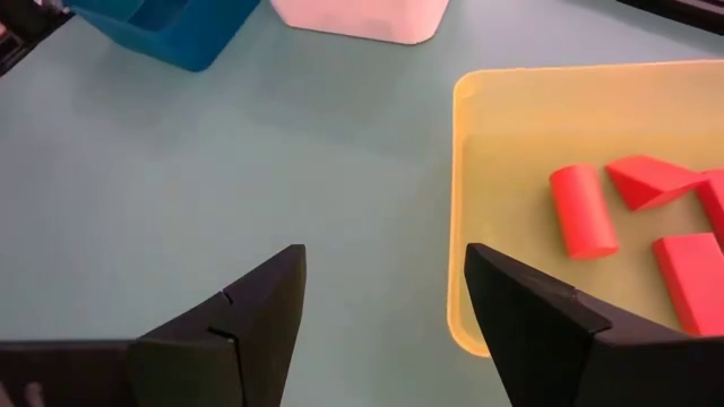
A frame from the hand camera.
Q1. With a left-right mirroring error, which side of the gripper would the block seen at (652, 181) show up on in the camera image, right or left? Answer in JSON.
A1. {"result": "left"}

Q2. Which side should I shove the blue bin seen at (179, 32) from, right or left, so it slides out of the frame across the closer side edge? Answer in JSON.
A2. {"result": "right"}

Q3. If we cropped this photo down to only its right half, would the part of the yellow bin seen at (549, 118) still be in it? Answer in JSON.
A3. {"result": "yes"}

